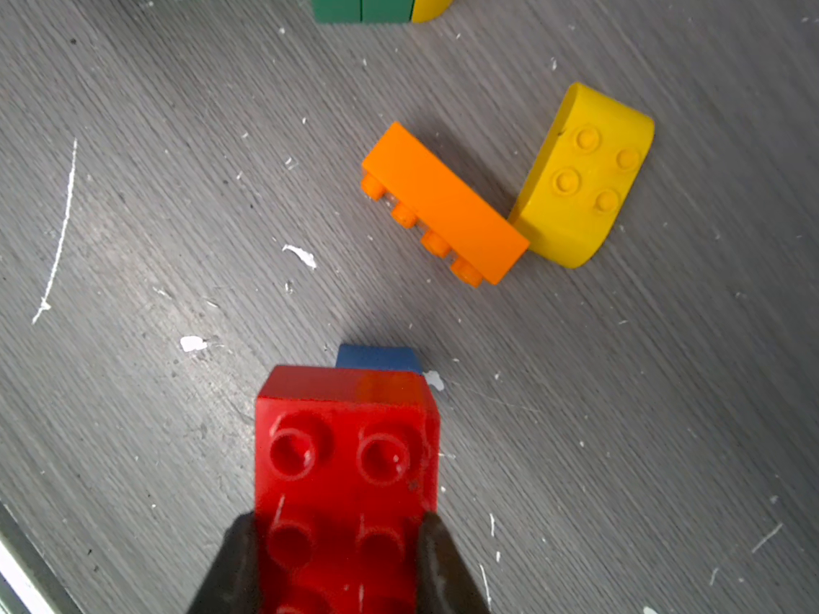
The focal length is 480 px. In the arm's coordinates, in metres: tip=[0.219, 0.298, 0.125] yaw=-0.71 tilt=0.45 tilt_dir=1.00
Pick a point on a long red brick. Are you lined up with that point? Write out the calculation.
Long red brick: pixel (346, 461)
Spot straight below the gripper: (346, 536)
Offset right in the picture ≈ 0.001 m
Offset up in the picture ≈ 0.019 m
Picture right, in the arm's axes = (cos(yaw), sin(yaw)) = (cos(-0.71), sin(-0.71)) = (0.758, -0.652)
Picture up, in the arm's axes = (-sin(yaw), cos(yaw)) = (0.652, 0.758)
Move = offset right × picture right + offset up × picture up = 0.001 × (0.758, -0.652) + 0.019 × (0.652, 0.758) = (0.013, 0.014) m
Goal = tip + move = (0.219, 0.298) + (0.013, 0.014) = (0.232, 0.312) m
Distance to move = √(0.013² + 0.014²) = 0.019 m
Lined up (within 0.02 m)? 0.019 < 0.02, so yes
